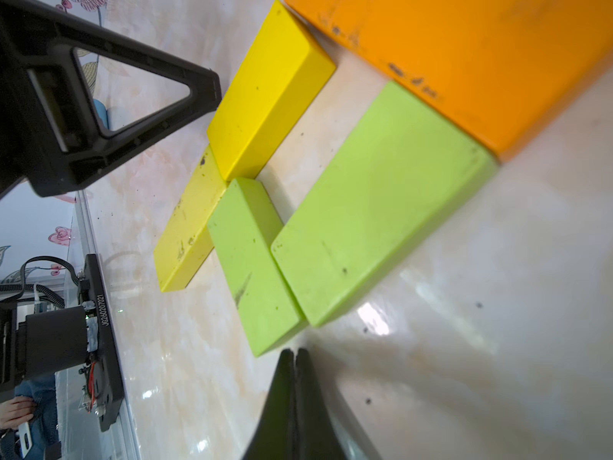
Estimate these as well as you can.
Find the distance between the surface at (165, 267) and the camera. [cm] Digits only. Answer: 14.9
Give the depth of the surface at (566, 36) relative to the camera. [cm] Digits only. Answer: 4.3
Tell me how far into the scene the surface at (54, 39) sits, measured from the camera. [cm] Digits only. Answer: 8.1
Measure how far the surface at (280, 82) and the surface at (321, 244) are from each other. [cm] Digits only. Answer: 5.4
Under 38 centimetres from the camera, the surface at (141, 255)? True or false? Answer: true
What's the spatial distance between the surface at (54, 39) and the surface at (250, 413) (cm)? Digits only. Answer: 15.4
